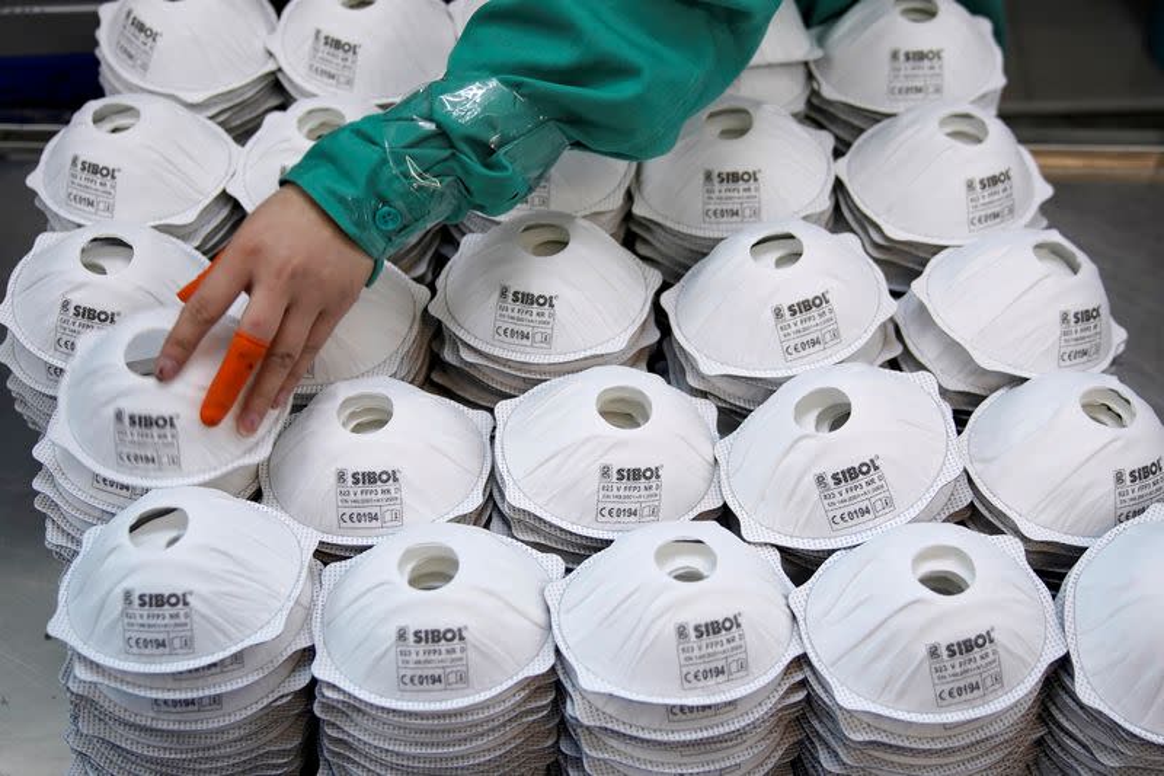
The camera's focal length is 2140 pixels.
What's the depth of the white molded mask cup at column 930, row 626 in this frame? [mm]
about 1077mm
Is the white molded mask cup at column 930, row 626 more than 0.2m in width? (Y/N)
N
